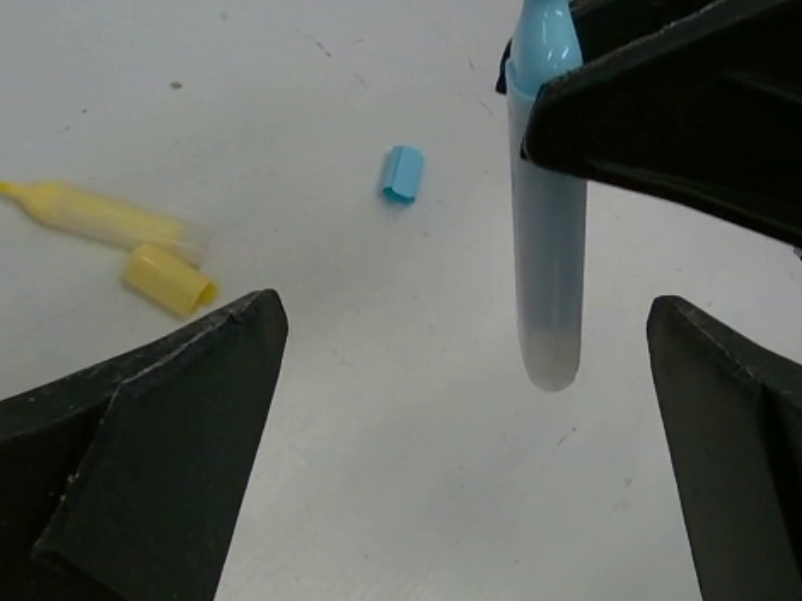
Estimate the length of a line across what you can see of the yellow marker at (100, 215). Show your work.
Actual size ≈ 2.1 cm
Edges: (93, 238), (106, 199)
Size in pixels = √((106 - 93)² + (238 - 199)²) = 41 px
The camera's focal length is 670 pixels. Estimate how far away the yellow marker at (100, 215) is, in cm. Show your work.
Depth = focal length · actual size / size in pixels = 670 · 2.1 / 41 = 34.3 cm
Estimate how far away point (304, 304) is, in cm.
38.3
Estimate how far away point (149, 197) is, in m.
0.371
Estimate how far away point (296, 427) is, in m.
0.347
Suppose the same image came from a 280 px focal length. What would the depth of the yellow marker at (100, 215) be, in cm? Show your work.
Depth = focal length · actual size / size in pixels = 280 · 2.1 / 41 = 14.3 cm
